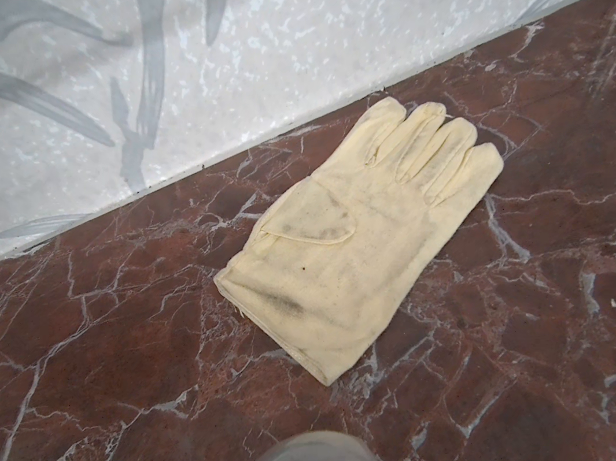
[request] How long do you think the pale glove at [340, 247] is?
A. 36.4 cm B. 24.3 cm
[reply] B
